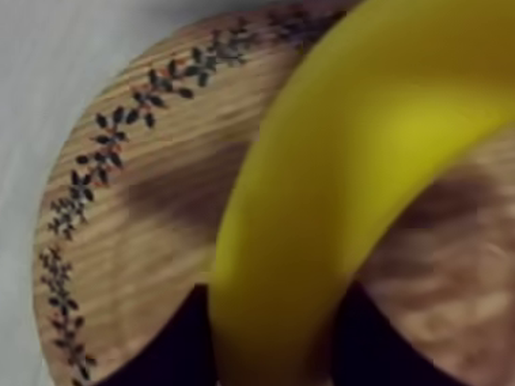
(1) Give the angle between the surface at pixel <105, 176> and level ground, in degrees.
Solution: 7
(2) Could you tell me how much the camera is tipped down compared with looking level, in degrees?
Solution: 78
